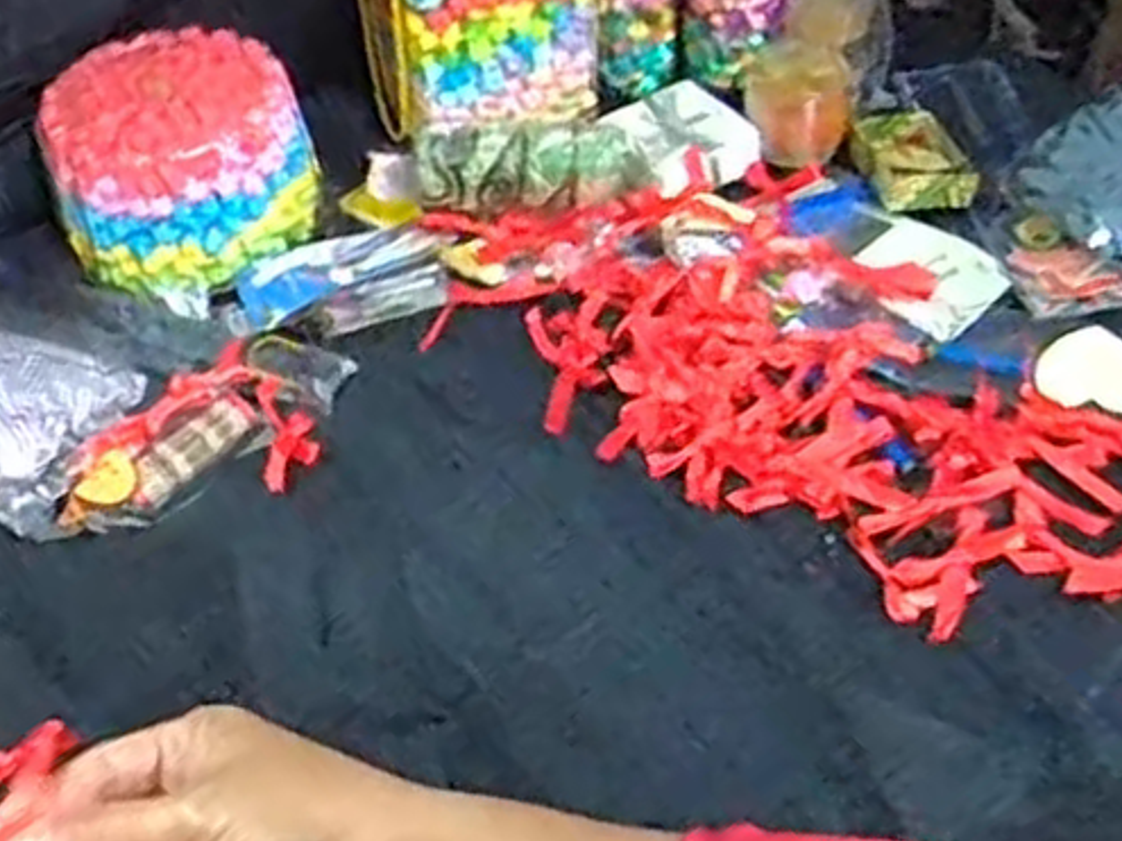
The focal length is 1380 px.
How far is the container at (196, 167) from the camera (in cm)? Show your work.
Edge pixels: (115, 40), (203, 301)
Actual size ≈ 13.6 cm
Apparent size = √((203 − 115)² + (301 − 40)²) = 275 px
Depth = focal length × actual size ÷ apparent size = 1380 × 13.6 ÷ 275 = 68.2 cm
